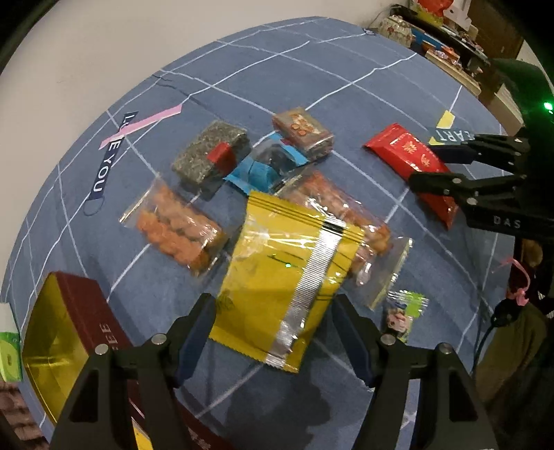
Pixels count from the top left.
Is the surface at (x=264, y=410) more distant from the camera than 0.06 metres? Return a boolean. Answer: true
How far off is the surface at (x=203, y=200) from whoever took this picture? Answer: 0.16 metres
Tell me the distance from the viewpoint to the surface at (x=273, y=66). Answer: 0.22 metres
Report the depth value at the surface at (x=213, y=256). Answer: 0.14 metres
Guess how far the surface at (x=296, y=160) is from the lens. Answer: 0.14 metres
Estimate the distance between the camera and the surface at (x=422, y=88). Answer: 0.21 metres
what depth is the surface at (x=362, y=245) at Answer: 0.12 metres
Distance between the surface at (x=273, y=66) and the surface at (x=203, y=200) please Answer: 0.22 metres
